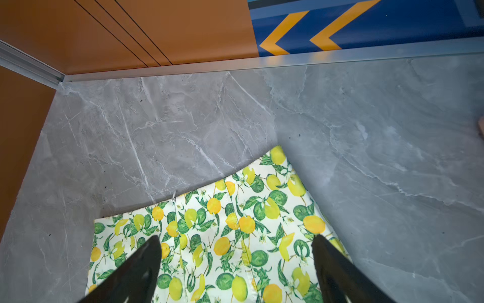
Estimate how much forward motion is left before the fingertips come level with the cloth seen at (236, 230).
approximately 10.0cm

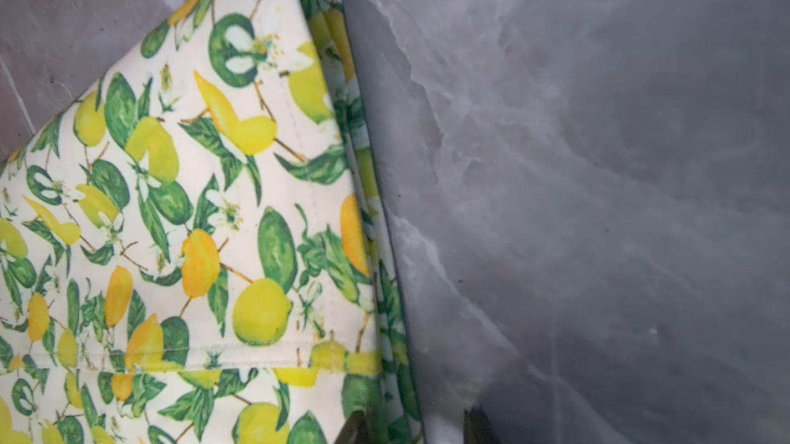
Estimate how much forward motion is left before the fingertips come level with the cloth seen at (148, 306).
approximately 5.7cm

